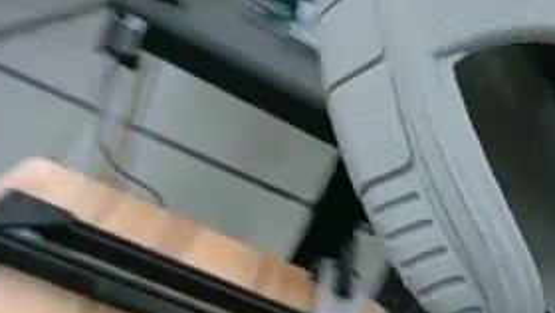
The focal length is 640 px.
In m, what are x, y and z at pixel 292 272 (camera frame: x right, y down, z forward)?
(0.018, 0.129, 0.722)

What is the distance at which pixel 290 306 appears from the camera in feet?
2.098

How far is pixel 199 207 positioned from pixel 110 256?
6.145 feet

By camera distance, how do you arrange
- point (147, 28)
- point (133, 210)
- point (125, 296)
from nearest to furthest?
point (125, 296) < point (133, 210) < point (147, 28)

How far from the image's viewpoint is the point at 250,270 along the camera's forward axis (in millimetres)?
696

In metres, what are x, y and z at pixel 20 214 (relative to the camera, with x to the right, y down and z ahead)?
(-0.217, 0.053, 0.617)

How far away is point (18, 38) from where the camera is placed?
10.479ft

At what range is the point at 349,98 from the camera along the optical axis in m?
0.101

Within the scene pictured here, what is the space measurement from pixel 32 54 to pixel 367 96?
3.206 m

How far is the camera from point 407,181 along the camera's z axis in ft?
0.305

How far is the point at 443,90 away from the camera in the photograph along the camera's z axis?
3.65 inches

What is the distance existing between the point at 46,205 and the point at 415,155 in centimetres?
59.8

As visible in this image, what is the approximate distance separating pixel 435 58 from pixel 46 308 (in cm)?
50.8

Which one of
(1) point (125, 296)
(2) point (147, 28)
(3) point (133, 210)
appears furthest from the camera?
(2) point (147, 28)

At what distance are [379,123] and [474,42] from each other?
0.019 m

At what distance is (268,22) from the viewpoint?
104.9 cm

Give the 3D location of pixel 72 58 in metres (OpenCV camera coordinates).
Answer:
(-0.895, -0.433, 3.231)

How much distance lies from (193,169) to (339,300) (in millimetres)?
2099

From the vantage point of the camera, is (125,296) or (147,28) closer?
(125,296)

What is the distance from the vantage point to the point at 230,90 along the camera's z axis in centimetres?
89.0

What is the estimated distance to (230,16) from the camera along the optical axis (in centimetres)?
99.4
